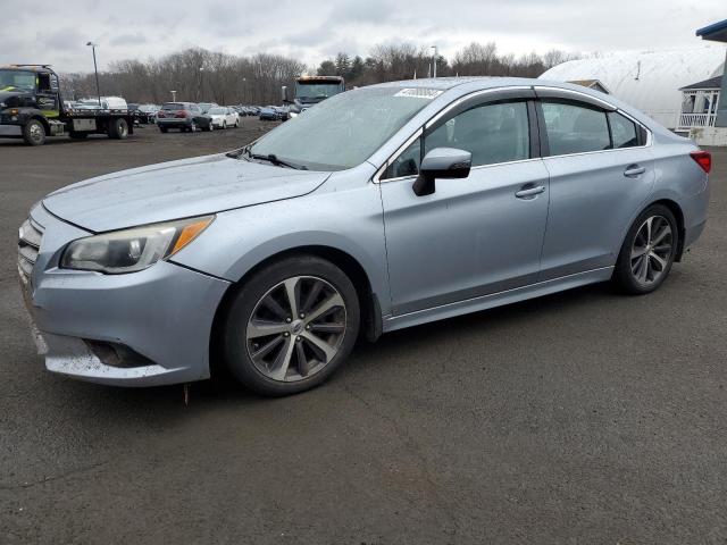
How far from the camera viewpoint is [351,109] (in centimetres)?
414

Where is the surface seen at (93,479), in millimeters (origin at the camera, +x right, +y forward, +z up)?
(-1103, 2543, -848)

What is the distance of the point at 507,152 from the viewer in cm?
394

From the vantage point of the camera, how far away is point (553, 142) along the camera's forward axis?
13.6 ft

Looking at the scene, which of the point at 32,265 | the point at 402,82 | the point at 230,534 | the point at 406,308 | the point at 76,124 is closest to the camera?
the point at 230,534

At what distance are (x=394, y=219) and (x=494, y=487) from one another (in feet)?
4.88

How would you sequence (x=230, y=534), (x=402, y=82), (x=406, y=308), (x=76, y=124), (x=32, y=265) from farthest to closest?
(x=76, y=124), (x=402, y=82), (x=406, y=308), (x=32, y=265), (x=230, y=534)

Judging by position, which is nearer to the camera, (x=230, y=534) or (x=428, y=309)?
(x=230, y=534)

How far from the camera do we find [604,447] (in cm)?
279

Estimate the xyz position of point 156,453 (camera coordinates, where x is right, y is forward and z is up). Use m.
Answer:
(-0.91, 2.74, -0.80)

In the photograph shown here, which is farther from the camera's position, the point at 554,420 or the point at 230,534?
the point at 554,420

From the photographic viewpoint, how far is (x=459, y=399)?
3240mm

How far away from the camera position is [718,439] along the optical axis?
2850 mm

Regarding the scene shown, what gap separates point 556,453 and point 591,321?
182 centimetres

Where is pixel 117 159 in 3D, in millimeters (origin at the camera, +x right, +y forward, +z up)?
(-7210, 18234, 3313)

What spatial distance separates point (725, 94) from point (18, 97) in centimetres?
2569

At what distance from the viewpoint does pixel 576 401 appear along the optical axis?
10.5ft

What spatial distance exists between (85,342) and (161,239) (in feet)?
1.91

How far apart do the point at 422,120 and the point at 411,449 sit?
73.2 inches

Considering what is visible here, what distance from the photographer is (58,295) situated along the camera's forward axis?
277cm

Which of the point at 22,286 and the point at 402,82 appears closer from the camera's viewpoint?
the point at 22,286

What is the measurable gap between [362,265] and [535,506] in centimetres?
147

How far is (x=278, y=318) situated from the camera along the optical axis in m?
3.14
